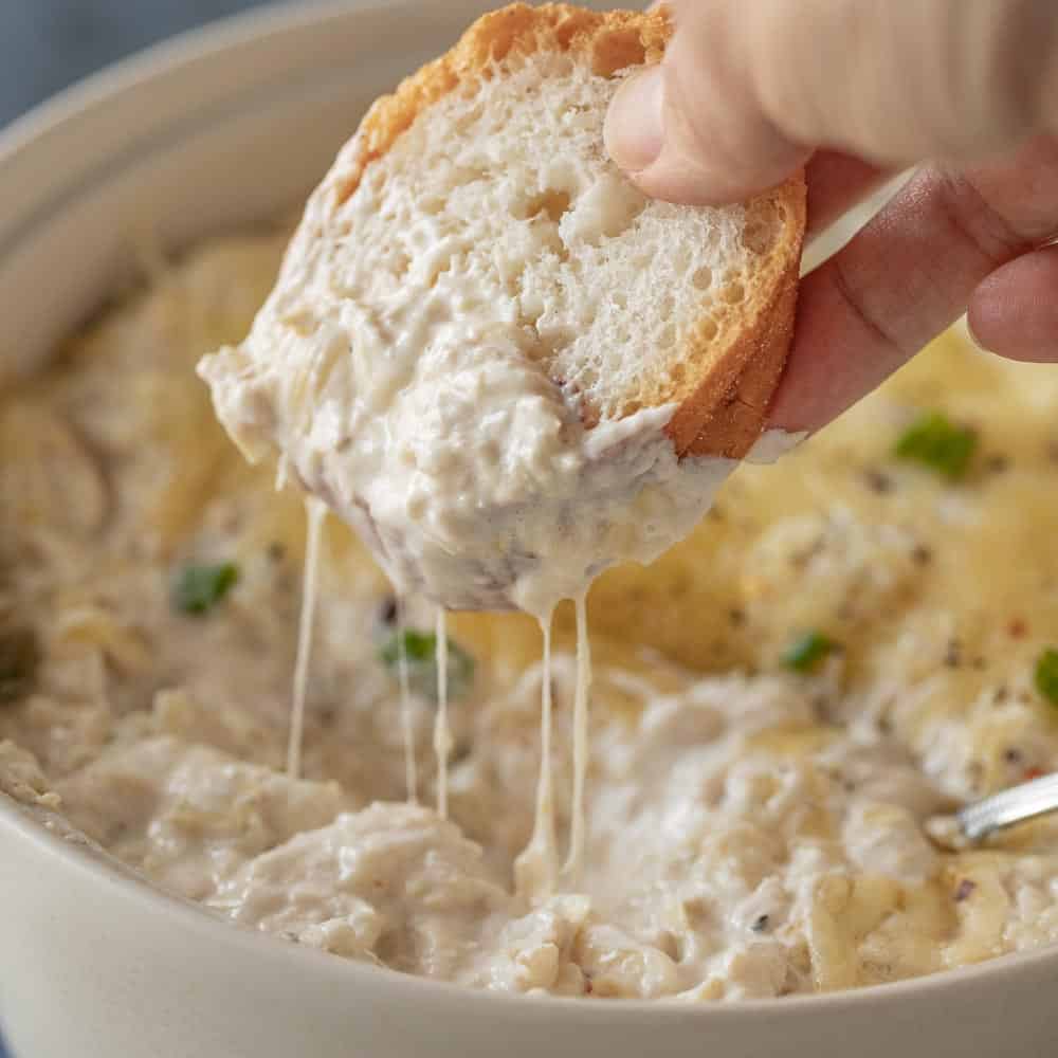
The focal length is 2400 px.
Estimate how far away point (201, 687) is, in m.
0.287
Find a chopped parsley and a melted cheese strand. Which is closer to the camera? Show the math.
Chopped parsley: pixel (427, 662), depth: about 28.7 cm
Melted cheese strand: pixel (580, 747), depth: about 25.2 cm
Depths: 25.2 < 28.7
Answer: melted cheese strand
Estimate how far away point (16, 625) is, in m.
0.290
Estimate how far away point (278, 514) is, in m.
0.304
